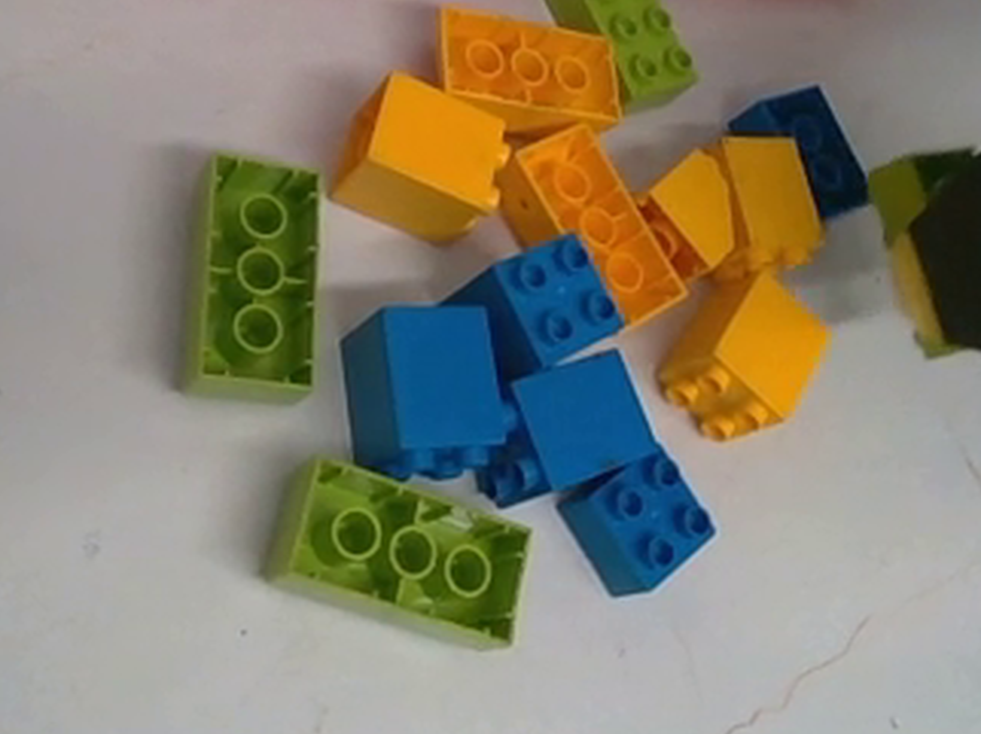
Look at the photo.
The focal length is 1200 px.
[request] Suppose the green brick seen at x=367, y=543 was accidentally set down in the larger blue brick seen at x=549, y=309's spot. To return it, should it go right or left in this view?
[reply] left
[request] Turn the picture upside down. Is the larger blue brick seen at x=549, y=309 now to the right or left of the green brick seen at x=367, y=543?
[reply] left
